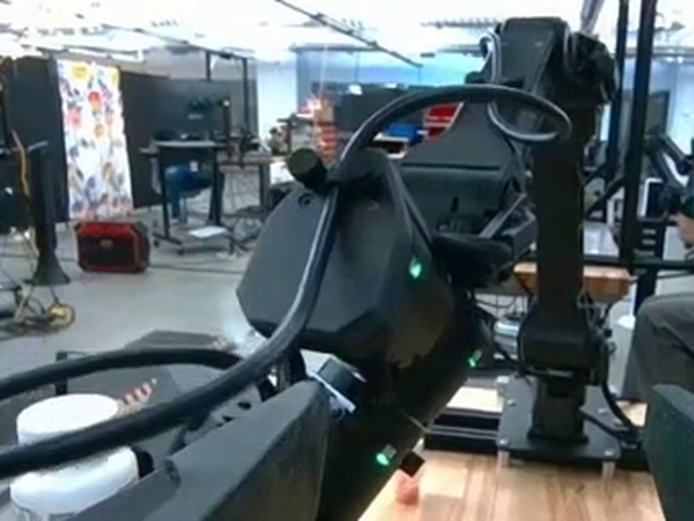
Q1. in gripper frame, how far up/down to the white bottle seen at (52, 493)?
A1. It's 15.9 cm down.

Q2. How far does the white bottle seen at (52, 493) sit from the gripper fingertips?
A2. Distance is 33.1 cm.

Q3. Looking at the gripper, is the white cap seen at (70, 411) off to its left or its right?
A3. My answer: left.

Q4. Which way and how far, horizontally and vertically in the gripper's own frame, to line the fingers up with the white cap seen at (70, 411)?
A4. Move 21.8 cm left and 12.9 cm down.

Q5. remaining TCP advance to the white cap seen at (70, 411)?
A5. The white cap seen at (70, 411): 22.8 cm.

